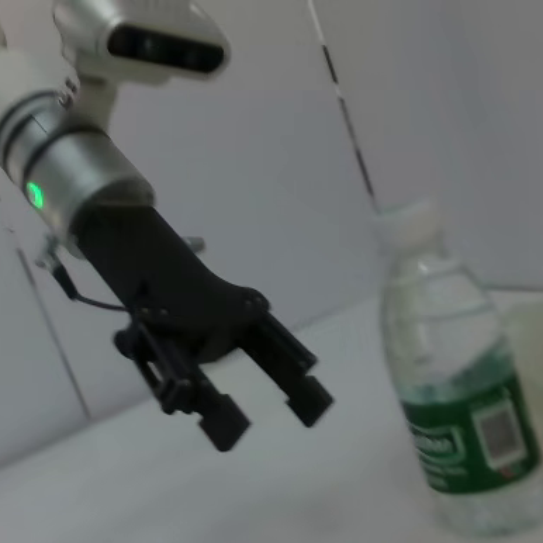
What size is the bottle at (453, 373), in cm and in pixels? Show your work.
Actual size ~ 17.5 cm
Edges: (405, 207), (501, 535)
Size in pixels = sqrt((501 - 405)**2 + (535 - 207)**2) = 342 px
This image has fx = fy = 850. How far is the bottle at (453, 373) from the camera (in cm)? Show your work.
Distance = focal length * actual size / size in pixels = 850 * 17.5 / 342 = 43.5 cm
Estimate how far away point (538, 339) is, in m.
0.587
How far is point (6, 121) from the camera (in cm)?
48.9
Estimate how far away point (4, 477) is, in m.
0.891
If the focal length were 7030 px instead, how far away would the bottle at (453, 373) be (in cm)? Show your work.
Distance = focal length * actual size / size in pixels = 7030 * 17.5 / 342 = 359.7 cm
